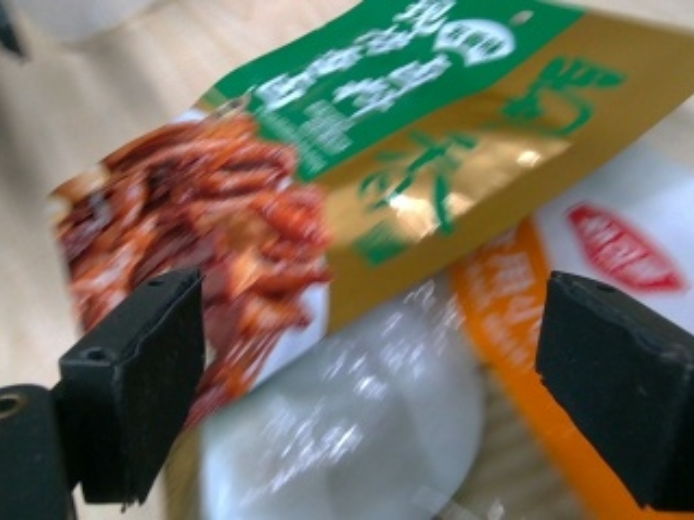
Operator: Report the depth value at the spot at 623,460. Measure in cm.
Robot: 7.5cm
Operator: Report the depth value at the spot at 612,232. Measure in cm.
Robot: 16.5cm
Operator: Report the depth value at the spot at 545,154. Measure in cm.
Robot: 15.3cm
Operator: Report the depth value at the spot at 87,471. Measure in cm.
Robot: 6.4cm
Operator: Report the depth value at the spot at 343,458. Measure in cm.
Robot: 12.0cm
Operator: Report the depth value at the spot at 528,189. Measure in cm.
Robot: 15.0cm
